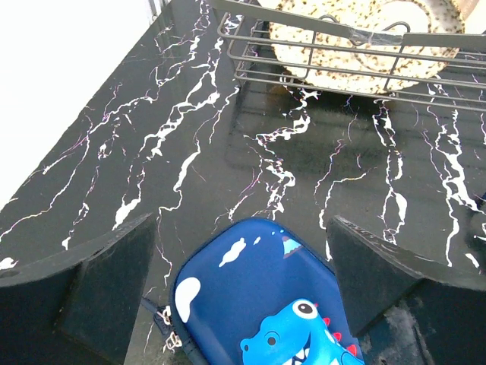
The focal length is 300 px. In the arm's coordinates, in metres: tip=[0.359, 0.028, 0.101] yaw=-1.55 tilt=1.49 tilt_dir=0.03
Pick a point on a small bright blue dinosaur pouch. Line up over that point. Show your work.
Small bright blue dinosaur pouch: at (255, 300)
Spot straight below the gripper: (243, 260)
Gap right in the image ≈ 0.007 m
Gap up in the image ≈ -0.025 m
Image right, in the arm's axes = (cos(yaw), sin(yaw)) = (cos(-1.55), sin(-1.55)) = (0.021, -1.000)
Image up, in the arm's axes = (-sin(yaw), cos(yaw)) = (1.000, 0.021)
Move = gap right × image right + gap up × image up = 0.007 × (0.021, -1.000) + (-0.025) × (1.000, 0.021) = (-0.025, -0.008) m
Target = tip + move = (0.359, 0.028) + (-0.025, -0.008) = (0.334, 0.020) m
Length of the move = √((-0.025)² + (-0.008)²) = 0.026 m
Lined up to begin with (within 0.02 m)? 0.026 ≥ 0.02, so no
